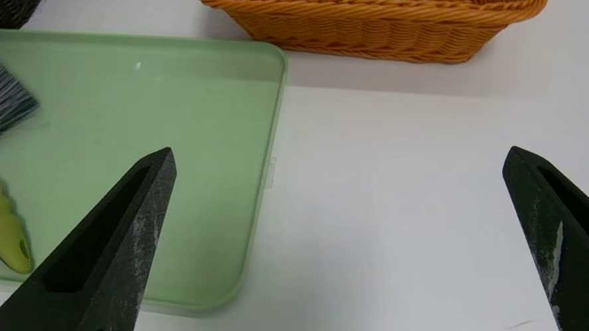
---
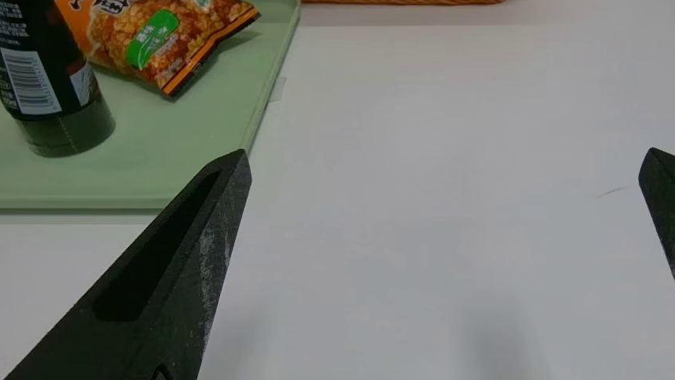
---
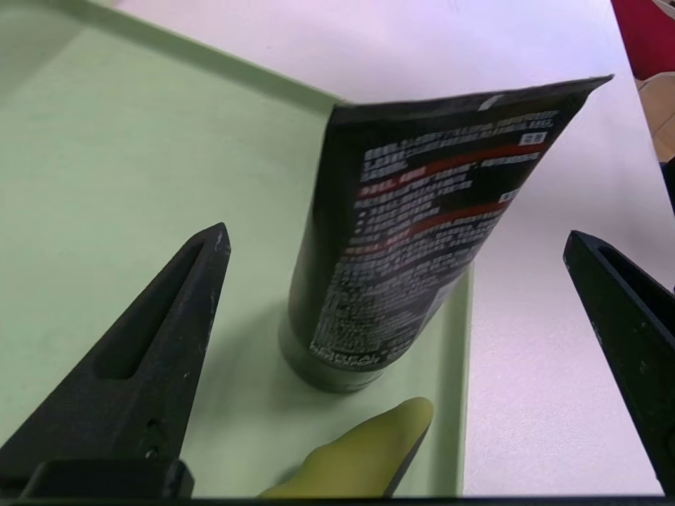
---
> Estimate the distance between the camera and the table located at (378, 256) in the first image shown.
32.9 cm
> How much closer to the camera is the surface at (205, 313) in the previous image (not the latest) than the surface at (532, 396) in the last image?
10.2 cm
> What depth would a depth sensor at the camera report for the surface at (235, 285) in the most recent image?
19.0 cm
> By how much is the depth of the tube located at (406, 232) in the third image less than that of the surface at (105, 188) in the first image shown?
26.9 cm
